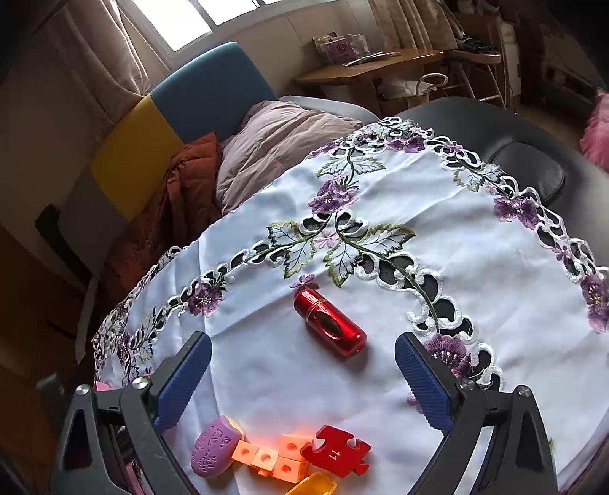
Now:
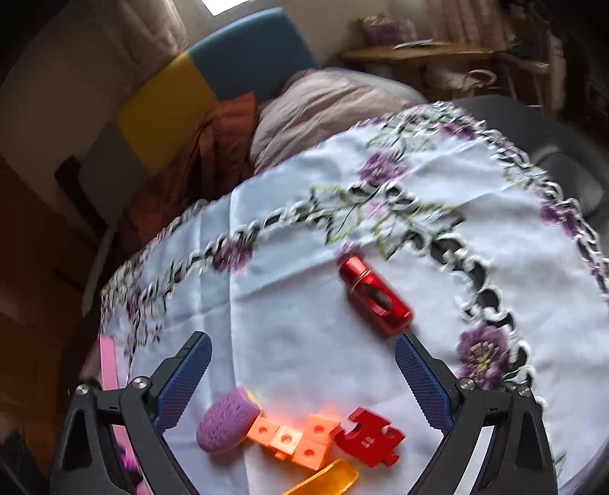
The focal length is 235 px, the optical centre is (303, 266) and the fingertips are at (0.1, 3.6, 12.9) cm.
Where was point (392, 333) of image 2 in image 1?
[348, 355]
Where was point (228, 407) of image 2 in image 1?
[213, 434]
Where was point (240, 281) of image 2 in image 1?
[213, 322]
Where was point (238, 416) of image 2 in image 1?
[223, 442]
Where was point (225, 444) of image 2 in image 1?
[216, 468]
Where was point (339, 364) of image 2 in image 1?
[305, 388]
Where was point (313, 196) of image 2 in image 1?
[270, 234]
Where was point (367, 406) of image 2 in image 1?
[332, 423]
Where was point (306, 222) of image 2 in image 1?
[265, 260]
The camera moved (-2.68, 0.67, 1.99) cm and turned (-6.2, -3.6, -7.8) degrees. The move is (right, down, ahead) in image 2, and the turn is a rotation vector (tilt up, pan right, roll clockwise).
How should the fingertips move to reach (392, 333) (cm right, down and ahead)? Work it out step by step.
Same point in image 1: (348, 355)
Lens distortion: too large to triangulate
Estimated depth ≈ 15.4 cm
Right of the camera ≈ 6.4 cm
Down from the camera ≈ 4.8 cm
Offset = (right, down, depth) - fingertips = (6.4, 4.8, 15.4) - (0.1, 3.6, 12.9) = (6.3, 1.2, 2.5) cm
Between the fingers? no
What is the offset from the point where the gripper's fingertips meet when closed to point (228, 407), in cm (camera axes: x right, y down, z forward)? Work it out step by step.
Same point in image 1: (213, 434)
Lens distortion: too large to triangulate
Estimated depth ≈ 15.4 cm
Right of the camera ≈ -5.9 cm
Down from the camera ≈ 11.1 cm
Offset = (right, down, depth) - fingertips = (-5.9, 11.1, 15.4) - (0.1, 3.6, 12.9) = (-6.0, 7.5, 2.5) cm
Between the fingers? no
